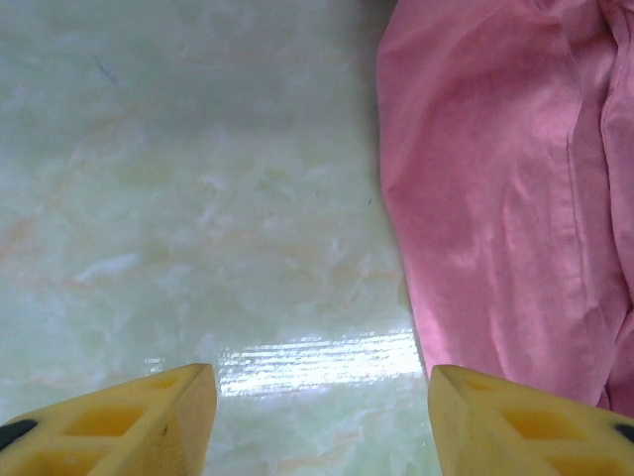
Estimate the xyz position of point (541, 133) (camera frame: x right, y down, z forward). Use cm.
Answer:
(12.4, -5.7, 21.3)

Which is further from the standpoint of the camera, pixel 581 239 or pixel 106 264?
pixel 581 239

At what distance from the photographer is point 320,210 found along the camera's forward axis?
199 millimetres

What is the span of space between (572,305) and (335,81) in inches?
7.63

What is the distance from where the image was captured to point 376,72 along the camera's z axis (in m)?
0.192

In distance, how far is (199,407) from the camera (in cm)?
8.4

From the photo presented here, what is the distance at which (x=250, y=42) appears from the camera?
0.181 m

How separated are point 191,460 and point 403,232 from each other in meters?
0.154

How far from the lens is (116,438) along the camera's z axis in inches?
2.38

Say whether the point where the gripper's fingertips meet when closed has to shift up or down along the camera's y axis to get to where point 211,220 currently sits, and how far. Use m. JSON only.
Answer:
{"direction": "up", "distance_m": 0.038}

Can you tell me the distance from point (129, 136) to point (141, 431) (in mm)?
151

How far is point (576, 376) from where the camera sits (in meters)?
0.242

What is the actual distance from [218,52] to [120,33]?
4.3 cm

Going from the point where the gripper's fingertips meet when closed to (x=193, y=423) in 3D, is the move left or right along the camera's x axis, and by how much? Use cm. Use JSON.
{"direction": "left", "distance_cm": 2.7}

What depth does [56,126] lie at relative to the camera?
17.2cm

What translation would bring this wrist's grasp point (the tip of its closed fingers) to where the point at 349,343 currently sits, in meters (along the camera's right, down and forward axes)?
(0.017, 0.028, 0.118)

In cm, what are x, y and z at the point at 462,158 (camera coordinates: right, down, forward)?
(7.7, -4.2, 20.5)

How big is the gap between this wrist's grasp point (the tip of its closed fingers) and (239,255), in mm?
110

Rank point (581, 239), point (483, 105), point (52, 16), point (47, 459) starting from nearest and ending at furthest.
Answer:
point (47, 459), point (52, 16), point (483, 105), point (581, 239)

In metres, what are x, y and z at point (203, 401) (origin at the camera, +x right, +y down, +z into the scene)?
(-0.025, 0.036, 0.087)

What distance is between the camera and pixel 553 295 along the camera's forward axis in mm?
231

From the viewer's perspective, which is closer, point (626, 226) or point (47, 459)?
point (47, 459)

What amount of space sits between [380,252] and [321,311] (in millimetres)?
45

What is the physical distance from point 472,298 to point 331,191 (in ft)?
0.333

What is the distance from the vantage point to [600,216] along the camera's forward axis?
22.5cm

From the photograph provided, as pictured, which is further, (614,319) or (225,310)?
(614,319)

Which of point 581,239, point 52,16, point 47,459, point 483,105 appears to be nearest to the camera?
point 47,459
